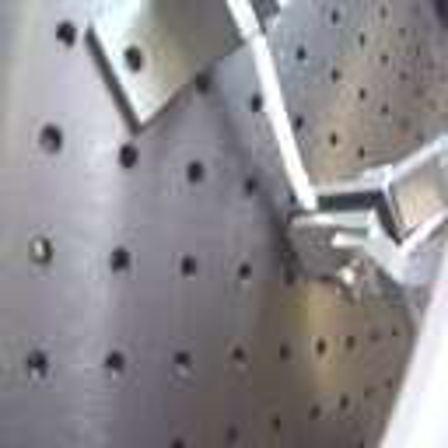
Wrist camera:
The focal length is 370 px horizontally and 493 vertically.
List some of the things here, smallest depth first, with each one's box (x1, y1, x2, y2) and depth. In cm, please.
silver metal bracket: [91, 0, 290, 126]; 11.5 cm
metal plate: [0, 0, 448, 448]; 12.3 cm
white rod: [248, 32, 318, 210]; 13.4 cm

